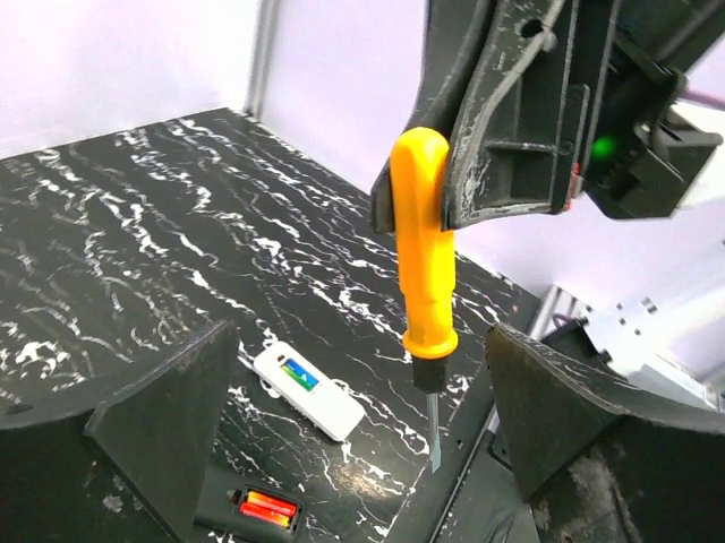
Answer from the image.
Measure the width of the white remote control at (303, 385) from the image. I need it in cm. 4.9
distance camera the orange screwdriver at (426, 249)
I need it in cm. 13.3
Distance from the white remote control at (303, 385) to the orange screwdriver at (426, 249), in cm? 38.3
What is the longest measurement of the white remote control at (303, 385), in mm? 132
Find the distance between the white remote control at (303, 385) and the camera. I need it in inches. 19.0
